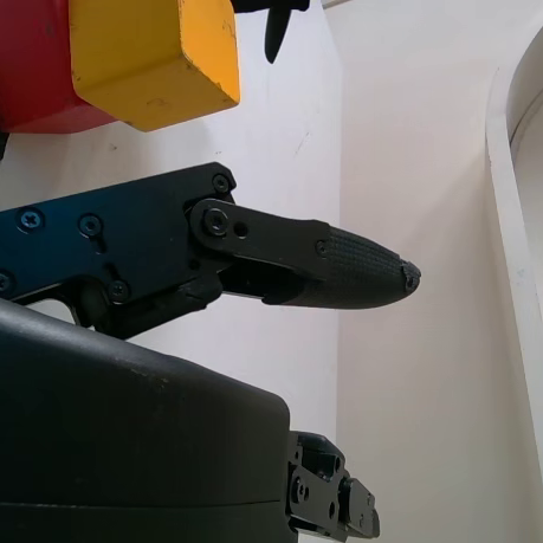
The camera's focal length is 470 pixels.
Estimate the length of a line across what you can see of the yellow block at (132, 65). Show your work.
Physical size ≈ 6.3 cm
Opposite edges: (72, 65), (237, 65)
Size in the image = 237 − 72 = 165 px
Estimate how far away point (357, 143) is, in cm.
80.2
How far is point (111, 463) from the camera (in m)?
0.064
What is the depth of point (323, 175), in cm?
66.4
